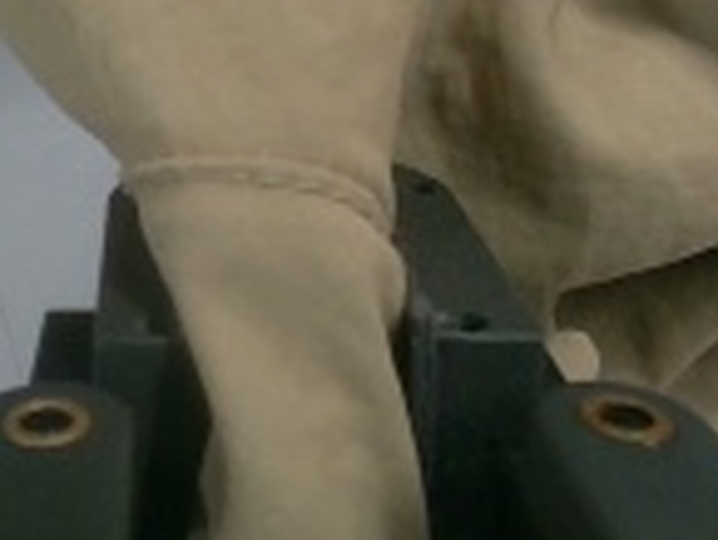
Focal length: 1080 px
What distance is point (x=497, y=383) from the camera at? 8.2 cm.
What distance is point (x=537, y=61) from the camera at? 11.3 cm.
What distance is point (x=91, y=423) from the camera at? 7.1 cm.
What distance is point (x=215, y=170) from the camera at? 8.1 cm.
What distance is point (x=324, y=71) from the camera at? 8.6 cm.
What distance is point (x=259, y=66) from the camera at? 8.4 cm.
